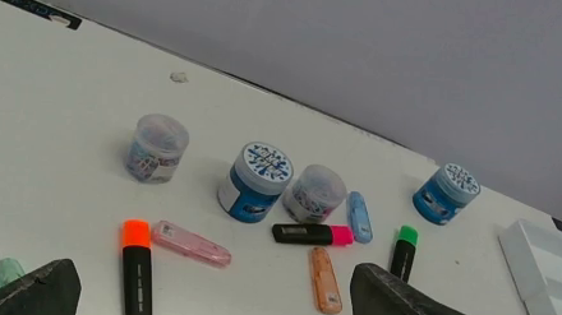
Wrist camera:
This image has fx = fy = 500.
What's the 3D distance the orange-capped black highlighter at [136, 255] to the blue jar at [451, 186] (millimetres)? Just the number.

461

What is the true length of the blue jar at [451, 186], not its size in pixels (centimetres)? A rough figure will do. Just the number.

9

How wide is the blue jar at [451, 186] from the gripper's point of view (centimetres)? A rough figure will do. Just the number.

6

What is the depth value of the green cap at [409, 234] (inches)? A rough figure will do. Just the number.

26

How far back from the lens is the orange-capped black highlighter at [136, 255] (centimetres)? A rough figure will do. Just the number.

47

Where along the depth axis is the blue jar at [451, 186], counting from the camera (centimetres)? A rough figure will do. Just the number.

69

